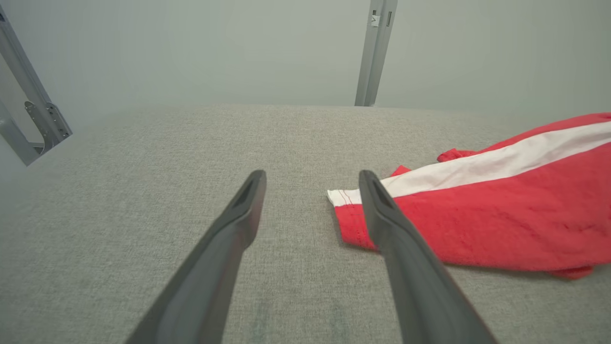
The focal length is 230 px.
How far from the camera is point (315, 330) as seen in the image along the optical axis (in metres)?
0.146

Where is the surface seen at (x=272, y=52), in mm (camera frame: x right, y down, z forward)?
(-91, -309, 641)

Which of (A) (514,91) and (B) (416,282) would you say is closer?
(B) (416,282)

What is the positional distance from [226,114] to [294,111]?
11.1 cm

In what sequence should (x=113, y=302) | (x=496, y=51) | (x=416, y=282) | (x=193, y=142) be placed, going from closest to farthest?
(x=416, y=282), (x=113, y=302), (x=193, y=142), (x=496, y=51)

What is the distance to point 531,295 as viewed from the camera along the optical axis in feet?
0.532

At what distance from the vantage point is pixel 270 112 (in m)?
0.385

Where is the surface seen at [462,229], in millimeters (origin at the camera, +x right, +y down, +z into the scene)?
(121, 50, 177)

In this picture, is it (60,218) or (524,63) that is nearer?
(60,218)

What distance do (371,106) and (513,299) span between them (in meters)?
0.666

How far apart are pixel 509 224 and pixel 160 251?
0.270 meters

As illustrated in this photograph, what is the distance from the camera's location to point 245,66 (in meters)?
0.660

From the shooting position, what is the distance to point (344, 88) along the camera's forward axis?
0.709 metres

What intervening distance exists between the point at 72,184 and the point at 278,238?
0.232 meters

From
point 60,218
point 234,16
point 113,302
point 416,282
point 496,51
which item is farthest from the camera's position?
point 496,51

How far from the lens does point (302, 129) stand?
333 mm

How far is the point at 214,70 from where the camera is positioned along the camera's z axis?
2.177 ft

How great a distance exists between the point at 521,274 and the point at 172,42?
803 mm

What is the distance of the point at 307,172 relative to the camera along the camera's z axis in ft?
0.837

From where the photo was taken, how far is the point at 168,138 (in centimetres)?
30.5

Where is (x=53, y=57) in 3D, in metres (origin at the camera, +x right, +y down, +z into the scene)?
(-0.715, -0.305, 0.615)

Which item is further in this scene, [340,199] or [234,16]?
[234,16]

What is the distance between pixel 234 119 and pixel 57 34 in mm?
666
